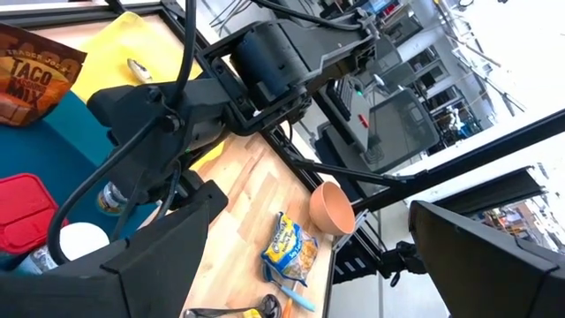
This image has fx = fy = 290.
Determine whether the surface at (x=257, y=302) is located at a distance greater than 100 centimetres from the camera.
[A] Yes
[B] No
[B]
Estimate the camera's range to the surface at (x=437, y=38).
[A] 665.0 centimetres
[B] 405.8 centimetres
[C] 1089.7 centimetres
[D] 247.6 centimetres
[B]
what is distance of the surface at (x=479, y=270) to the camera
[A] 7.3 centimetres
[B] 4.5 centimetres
[A]
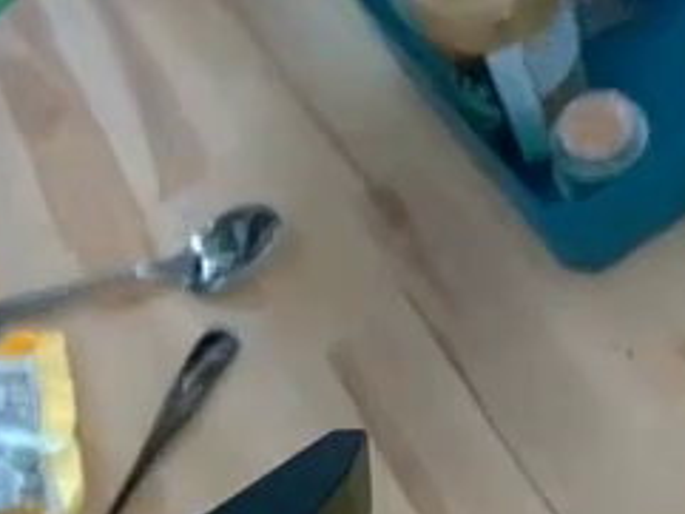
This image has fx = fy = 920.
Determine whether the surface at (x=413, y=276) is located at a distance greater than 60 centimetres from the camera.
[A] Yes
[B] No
[B]
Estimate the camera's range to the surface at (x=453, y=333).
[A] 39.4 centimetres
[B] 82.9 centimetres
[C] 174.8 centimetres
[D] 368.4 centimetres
[A]
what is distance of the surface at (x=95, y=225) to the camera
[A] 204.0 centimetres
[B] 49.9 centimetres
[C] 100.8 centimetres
[B]
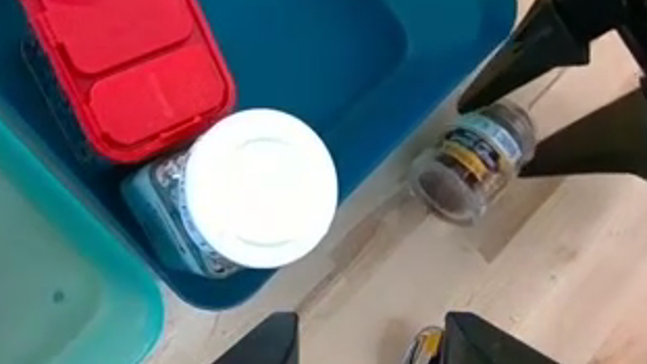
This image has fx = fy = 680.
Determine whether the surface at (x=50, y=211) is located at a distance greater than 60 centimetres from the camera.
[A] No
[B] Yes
[A]
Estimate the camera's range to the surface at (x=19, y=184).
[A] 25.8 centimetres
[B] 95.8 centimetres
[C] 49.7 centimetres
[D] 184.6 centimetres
[A]
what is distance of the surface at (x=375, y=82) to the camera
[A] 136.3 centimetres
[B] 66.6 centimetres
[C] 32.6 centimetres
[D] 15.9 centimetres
[C]
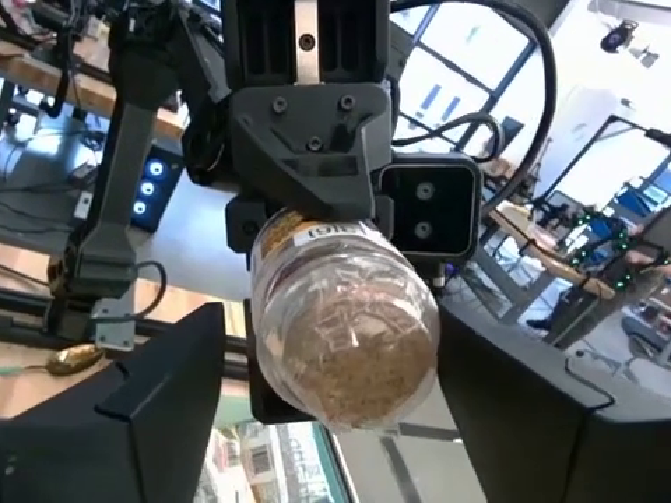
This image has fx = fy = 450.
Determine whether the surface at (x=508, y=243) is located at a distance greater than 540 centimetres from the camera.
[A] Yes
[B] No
[B]
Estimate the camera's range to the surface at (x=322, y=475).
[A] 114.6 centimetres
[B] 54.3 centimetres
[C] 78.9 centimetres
[B]
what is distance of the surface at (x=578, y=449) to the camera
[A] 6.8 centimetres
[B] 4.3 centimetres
[A]
